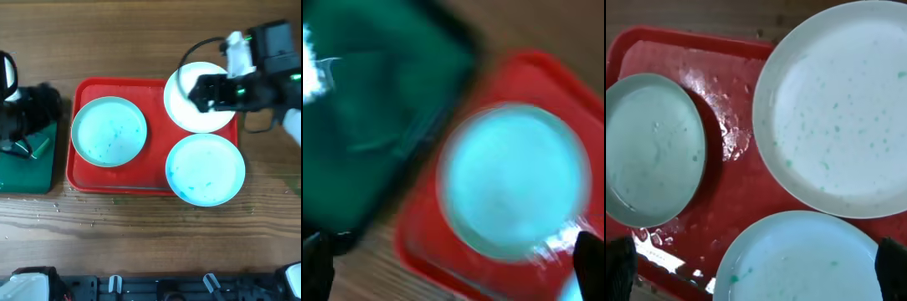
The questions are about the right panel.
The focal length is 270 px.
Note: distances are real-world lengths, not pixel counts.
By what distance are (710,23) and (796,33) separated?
0.130 meters

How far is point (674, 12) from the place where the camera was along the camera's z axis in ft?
1.136

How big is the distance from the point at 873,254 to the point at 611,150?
33.5cm

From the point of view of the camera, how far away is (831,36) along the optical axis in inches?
9.75

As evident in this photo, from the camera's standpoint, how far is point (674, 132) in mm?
329

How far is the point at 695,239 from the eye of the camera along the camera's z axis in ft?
1.039

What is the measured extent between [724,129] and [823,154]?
11.5 cm

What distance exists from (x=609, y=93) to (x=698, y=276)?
25.3 centimetres

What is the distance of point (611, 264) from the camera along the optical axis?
0.261ft

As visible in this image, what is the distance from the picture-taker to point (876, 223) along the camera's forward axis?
0.821 ft

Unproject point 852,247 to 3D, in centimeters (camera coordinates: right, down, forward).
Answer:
(8.9, 9.0, 24.9)

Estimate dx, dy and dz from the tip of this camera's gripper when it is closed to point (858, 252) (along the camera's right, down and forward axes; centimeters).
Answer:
(9.4, 5.9, 15.2)

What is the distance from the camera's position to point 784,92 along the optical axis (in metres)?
0.271

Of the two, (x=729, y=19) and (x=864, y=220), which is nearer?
(x=864, y=220)

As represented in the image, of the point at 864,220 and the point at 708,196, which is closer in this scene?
the point at 864,220

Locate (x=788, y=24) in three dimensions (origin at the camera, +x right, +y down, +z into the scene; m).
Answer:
(0.035, -0.136, 0.292)

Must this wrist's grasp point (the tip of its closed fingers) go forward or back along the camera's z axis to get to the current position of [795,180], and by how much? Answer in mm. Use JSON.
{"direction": "forward", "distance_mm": 174}

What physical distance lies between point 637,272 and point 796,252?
20.5cm

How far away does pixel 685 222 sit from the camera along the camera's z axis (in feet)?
1.057

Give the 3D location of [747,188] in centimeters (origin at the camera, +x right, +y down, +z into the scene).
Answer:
(-1.0, 4.2, 29.7)

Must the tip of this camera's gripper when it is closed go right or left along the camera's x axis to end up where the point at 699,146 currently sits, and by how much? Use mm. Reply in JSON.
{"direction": "left", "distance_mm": 66}

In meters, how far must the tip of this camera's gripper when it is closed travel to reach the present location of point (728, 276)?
0.217

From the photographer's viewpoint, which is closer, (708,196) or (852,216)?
(852,216)

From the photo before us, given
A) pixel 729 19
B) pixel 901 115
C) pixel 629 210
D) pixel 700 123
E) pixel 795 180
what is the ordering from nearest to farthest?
pixel 901 115 → pixel 795 180 → pixel 700 123 → pixel 729 19 → pixel 629 210

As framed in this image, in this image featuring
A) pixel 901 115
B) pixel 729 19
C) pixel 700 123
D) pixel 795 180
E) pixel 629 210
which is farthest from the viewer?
pixel 629 210

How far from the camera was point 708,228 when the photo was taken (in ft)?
1.021

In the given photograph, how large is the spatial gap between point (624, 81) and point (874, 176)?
0.308m
